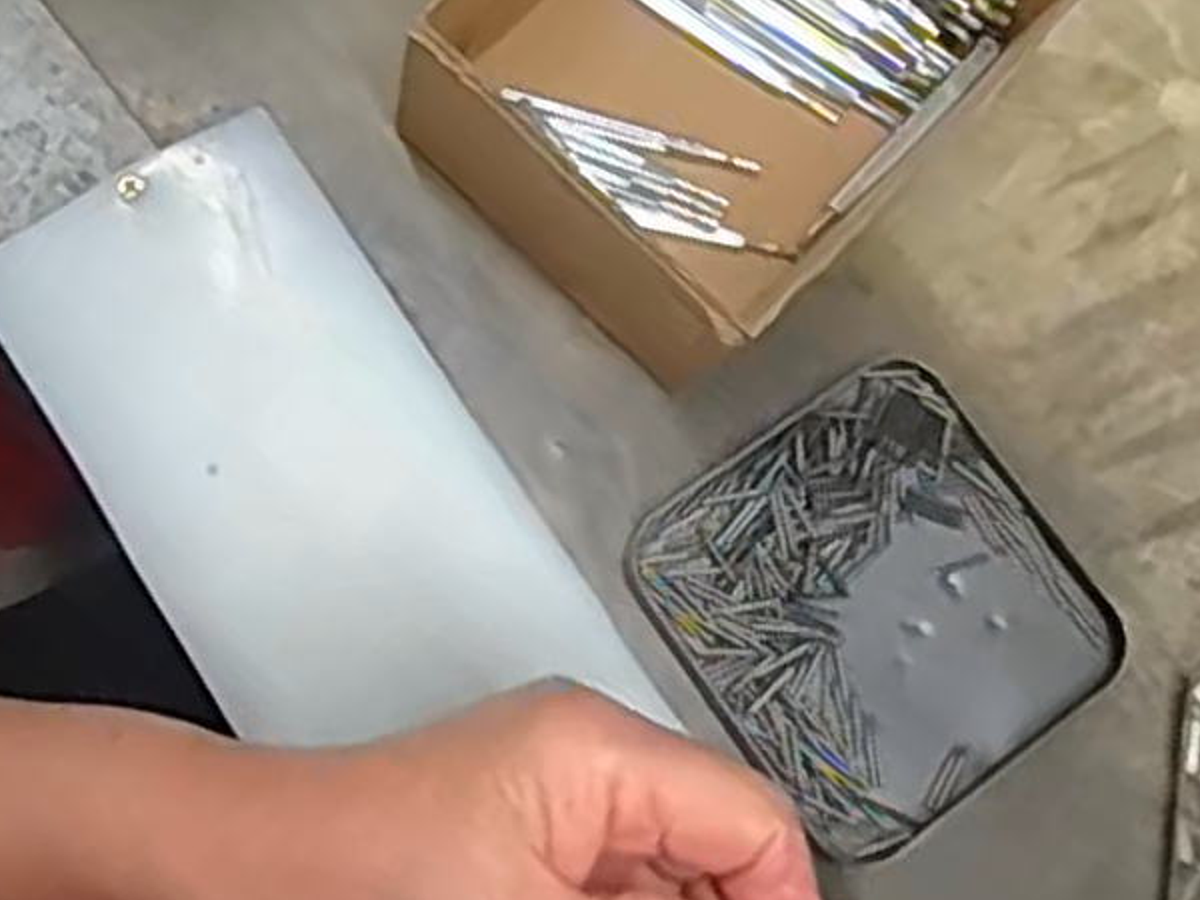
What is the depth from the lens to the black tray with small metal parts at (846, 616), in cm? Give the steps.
Edge pixels: (746, 441), (998, 774)
Physical span across the view ≈ 11.0 cm
Span in the image = √((998 − 746)² + (774 − 441)²) = 418 px
Focal length ≈ 1480 px
Depth = focal length × physical span / span in the image = 1480 × 11.0 / 418 = 38.9 cm
